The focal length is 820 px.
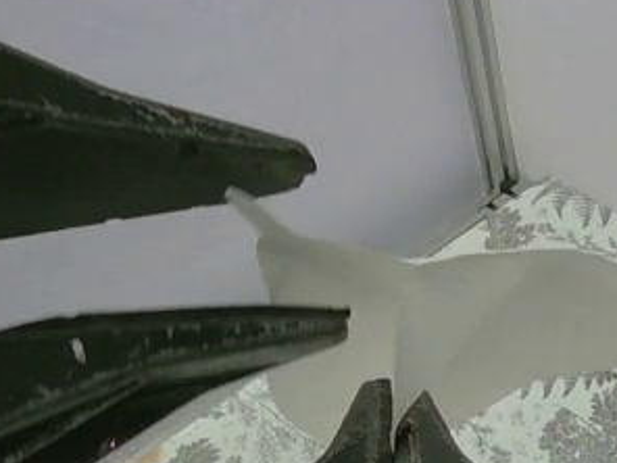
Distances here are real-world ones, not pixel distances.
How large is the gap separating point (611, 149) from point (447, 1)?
8.80 inches

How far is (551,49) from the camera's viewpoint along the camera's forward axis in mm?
793

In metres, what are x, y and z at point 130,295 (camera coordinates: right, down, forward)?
(-0.165, 0.061, 0.787)

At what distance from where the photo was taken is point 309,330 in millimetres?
141

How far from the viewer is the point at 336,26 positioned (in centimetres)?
78.4

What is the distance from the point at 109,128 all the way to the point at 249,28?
0.63 meters

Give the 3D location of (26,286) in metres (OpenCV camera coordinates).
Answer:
(-0.240, 0.049, 0.730)

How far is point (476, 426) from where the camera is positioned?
0.69 metres

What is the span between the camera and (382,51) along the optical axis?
822 mm

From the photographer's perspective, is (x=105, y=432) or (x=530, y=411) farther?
(x=530, y=411)

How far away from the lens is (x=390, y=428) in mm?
120

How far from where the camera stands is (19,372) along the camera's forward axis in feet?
0.36

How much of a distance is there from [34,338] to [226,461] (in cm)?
67.6

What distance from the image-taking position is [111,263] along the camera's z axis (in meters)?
0.76

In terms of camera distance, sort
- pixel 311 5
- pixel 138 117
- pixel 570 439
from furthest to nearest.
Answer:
pixel 311 5, pixel 570 439, pixel 138 117

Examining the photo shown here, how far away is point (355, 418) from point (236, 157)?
50 millimetres

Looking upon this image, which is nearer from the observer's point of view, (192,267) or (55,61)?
(55,61)

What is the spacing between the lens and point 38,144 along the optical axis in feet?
0.42

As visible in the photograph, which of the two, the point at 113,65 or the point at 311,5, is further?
the point at 311,5

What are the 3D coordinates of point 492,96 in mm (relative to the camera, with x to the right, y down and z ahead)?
(204, -147, 898)

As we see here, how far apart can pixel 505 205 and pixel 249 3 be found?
0.37 m

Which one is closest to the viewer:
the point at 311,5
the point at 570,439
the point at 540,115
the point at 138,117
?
the point at 138,117

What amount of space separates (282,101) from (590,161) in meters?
0.32
